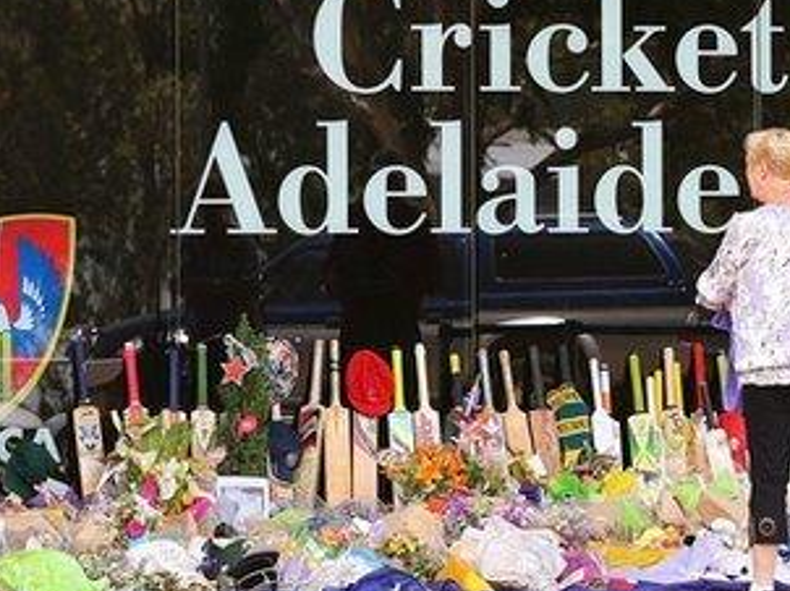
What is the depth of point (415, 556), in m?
13.84
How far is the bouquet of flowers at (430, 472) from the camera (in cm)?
1482.0
